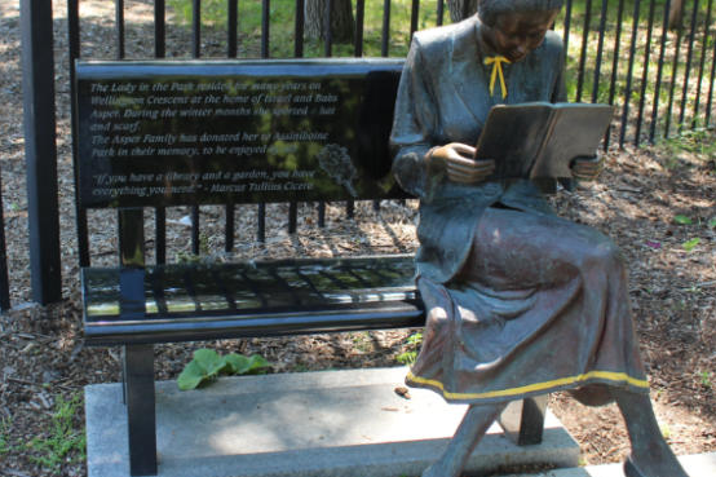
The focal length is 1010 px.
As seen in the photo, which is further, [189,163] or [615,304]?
[189,163]

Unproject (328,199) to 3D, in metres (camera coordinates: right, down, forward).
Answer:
(-0.11, -0.15, 3.84)

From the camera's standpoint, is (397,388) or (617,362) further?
(397,388)

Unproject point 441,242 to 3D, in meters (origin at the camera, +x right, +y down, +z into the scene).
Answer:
(0.28, 0.01, 3.41)

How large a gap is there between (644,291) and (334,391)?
185cm

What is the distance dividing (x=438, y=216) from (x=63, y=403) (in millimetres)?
1608

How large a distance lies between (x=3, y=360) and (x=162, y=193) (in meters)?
1.11

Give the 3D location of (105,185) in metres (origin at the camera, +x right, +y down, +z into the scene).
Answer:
(-0.87, -0.18, 3.47)

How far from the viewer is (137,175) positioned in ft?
11.5

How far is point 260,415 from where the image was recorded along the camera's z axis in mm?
3699

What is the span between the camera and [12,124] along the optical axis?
6.72m

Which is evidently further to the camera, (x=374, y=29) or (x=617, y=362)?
(x=374, y=29)

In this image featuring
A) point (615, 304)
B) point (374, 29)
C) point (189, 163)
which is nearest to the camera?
point (615, 304)

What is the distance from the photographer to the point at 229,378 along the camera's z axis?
3980mm

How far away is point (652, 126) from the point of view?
6.75 m

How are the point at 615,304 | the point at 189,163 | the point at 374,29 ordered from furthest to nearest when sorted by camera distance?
the point at 374,29 → the point at 189,163 → the point at 615,304

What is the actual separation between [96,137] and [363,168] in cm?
98

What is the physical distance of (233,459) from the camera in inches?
134

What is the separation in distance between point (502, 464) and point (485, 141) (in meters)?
1.19

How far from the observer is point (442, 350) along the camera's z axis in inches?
124

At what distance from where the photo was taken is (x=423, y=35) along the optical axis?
134 inches

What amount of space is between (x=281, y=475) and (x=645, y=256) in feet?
8.91

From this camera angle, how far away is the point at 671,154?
22.3ft
